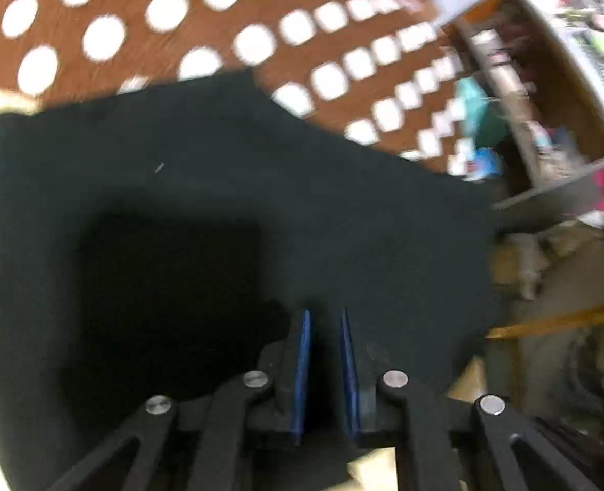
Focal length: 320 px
For the log: distance between point (229, 215) and point (565, 237)? In inches, please. Return JSON.
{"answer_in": 41}
Along the viewing direction, how far away is point (122, 323)? In inches, please. Return JSON.
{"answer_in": 5}
Need the farther of point (459, 396) and point (196, 99) from the camera. Return JSON.
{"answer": "point (459, 396)"}
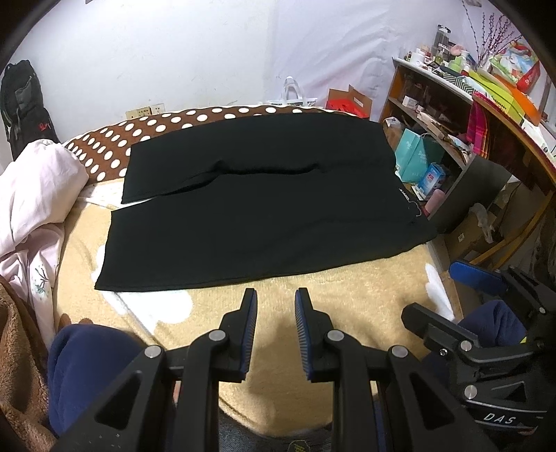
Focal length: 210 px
For the log: distance between point (322, 217) and point (113, 233)? In inches, please. Return JSON.
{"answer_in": 14}
Along the viewing direction, how far away is point (322, 217)? In inches, please. Return JSON.
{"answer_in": 13}
Need the farther of point (199, 69) and point (113, 233) from the camera. Return JSON.
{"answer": "point (199, 69)"}
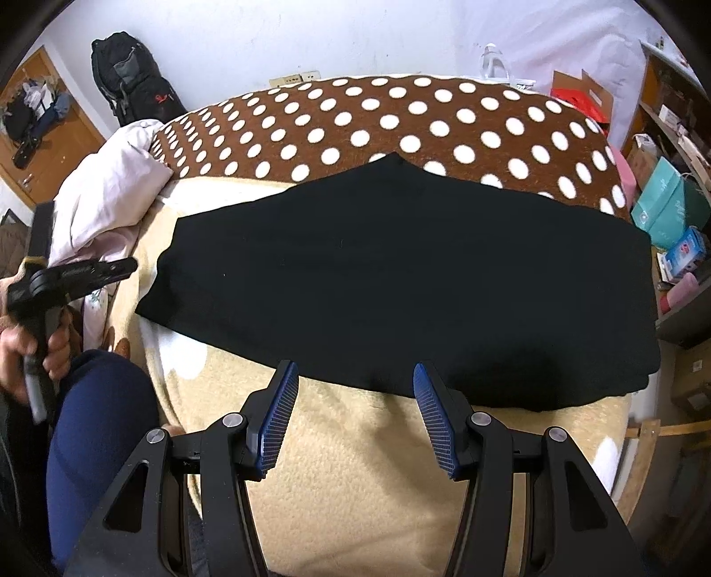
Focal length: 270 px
For the log: distance between point (303, 308) and point (438, 159)? In inches, please. Return JSON.
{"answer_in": 8}
Along the viewing direction, how far away is point (303, 308)? In inches, please. Return JSON.
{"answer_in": 9}
Need the farther of point (293, 76) and point (438, 159) from the camera. Return JSON.
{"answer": "point (293, 76)"}
